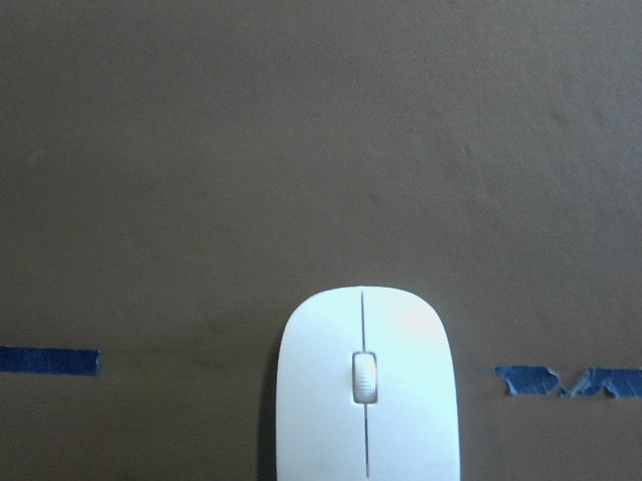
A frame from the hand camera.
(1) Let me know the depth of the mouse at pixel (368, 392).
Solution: 5.7 inches
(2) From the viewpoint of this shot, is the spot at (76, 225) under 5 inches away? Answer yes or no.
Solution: no
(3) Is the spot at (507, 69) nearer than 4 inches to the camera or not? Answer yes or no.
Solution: no
